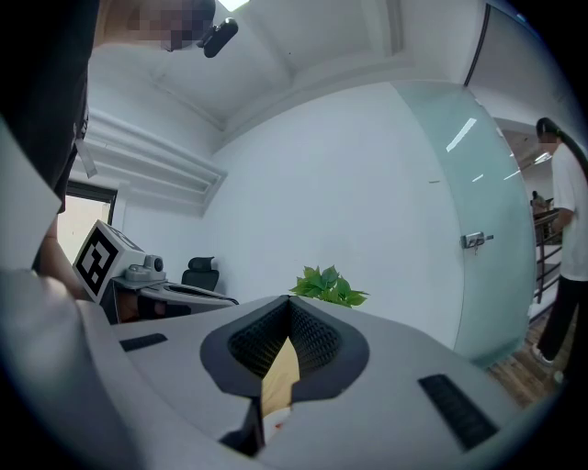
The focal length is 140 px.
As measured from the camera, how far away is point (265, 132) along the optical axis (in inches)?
51.19

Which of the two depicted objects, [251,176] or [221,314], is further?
[251,176]

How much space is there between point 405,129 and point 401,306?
120.1 cm

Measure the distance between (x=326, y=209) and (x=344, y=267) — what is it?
405 mm

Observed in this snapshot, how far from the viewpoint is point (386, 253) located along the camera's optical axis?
72.8 cm

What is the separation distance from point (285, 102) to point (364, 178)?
140.4 cm

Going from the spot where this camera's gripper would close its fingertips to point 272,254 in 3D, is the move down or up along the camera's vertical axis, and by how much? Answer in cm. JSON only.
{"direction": "down", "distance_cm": 13.6}

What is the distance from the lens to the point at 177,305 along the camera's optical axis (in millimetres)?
97

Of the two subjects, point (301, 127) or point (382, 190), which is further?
point (301, 127)

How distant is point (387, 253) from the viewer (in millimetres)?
726

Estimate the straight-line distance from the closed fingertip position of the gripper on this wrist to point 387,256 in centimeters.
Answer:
85.0

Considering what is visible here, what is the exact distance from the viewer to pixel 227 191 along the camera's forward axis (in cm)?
144.9

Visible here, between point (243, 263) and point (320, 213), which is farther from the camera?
point (243, 263)

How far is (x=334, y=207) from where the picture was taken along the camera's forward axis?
35.64 inches

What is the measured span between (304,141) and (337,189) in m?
0.545

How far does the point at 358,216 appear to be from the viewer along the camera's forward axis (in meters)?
0.828

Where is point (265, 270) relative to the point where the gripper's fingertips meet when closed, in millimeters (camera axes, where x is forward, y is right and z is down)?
(995, -206, 270)

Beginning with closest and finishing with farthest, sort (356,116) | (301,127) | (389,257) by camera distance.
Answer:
(389,257), (356,116), (301,127)

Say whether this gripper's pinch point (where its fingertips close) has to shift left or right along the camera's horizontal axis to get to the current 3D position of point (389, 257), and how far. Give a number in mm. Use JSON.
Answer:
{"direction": "right", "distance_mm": 587}

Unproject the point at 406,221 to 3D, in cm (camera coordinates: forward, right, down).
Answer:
(69.0, 68.8, -5.7)

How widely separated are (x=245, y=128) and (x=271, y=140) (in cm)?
71.1

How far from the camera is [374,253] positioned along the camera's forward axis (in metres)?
0.761

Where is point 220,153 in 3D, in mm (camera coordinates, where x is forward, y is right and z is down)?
(1647, -996, -1077)

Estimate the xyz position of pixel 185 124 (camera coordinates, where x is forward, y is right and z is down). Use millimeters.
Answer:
(1321, -1461, -1467)

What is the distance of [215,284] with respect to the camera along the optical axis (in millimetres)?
1168

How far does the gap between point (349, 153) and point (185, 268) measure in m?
1.981

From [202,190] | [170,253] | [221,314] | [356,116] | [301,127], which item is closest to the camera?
[221,314]
